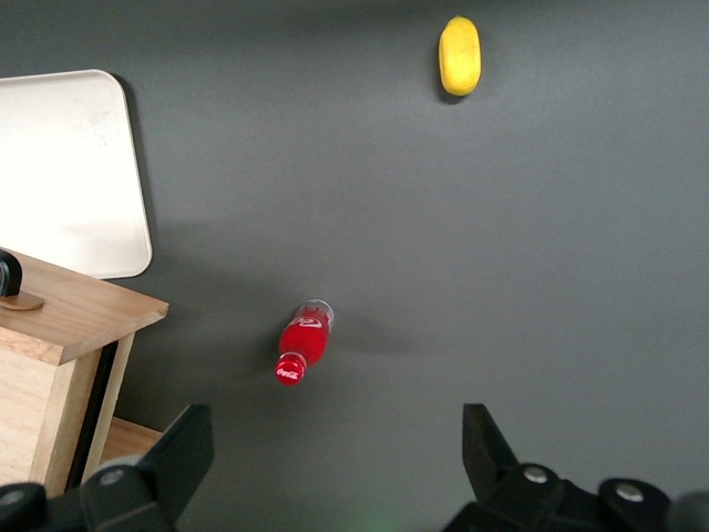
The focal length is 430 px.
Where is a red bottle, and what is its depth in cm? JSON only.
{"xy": [304, 338], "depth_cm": 46.6}
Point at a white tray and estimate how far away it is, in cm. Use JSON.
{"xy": [72, 211], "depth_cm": 57.8}
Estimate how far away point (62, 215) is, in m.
0.580
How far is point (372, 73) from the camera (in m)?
0.541
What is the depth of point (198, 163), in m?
0.565
